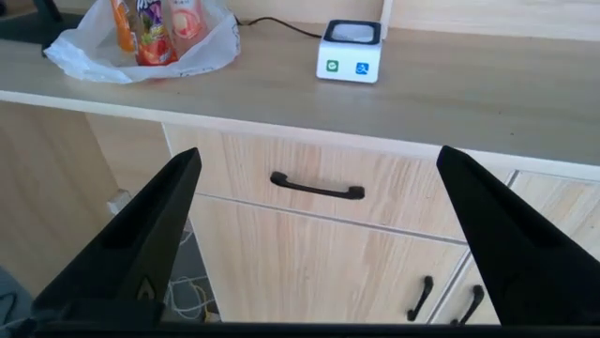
lens-to-black drawer handle located at 317,186 distance	42 cm
the spot at pixel 90,191 to the spot at pixel 410,218 depth separation	80 cm
spatial distance the black drawer handle located at 317,186 to the spot at pixel 79,202	117 cm
range to the spot at pixel 577,77	50 cm
lens-to-spot at pixel 79,202 distance	119 cm
measured distance the spot at pixel 410,218 to the spot at pixel 387,59	29 cm
viewer distance to the spot at pixel 478,297	50 cm
